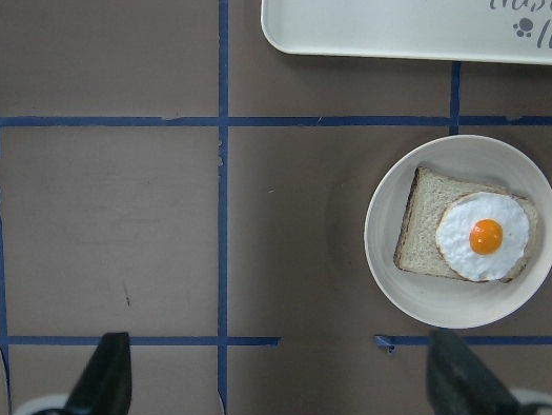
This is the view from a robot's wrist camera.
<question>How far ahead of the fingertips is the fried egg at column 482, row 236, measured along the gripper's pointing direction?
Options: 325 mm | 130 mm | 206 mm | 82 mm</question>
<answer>325 mm</answer>
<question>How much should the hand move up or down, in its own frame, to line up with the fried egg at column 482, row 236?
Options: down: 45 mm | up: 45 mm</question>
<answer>down: 45 mm</answer>
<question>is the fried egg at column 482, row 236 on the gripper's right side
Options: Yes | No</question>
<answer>Yes</answer>
